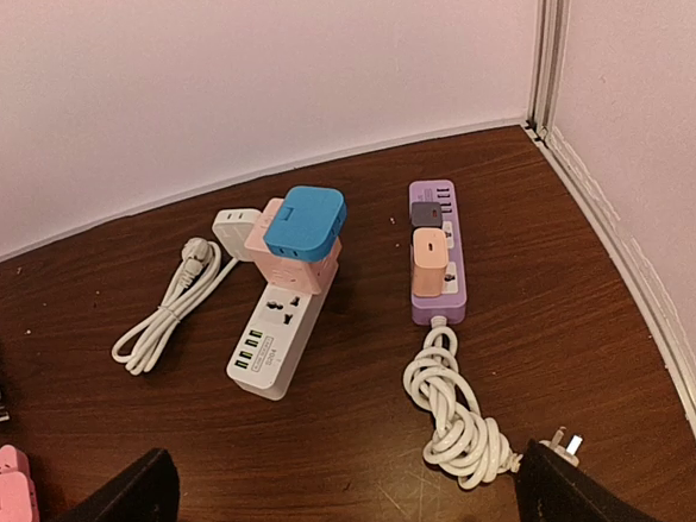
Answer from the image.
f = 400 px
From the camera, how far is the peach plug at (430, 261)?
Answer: Approximately 315 millimeters.
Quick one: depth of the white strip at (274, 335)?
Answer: Approximately 348 millimeters.
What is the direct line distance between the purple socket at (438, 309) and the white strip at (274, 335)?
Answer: Approximately 145 millimeters.
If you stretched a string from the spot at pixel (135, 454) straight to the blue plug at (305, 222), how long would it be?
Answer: Approximately 280 millimeters.
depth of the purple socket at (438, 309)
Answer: Approximately 340 millimeters.
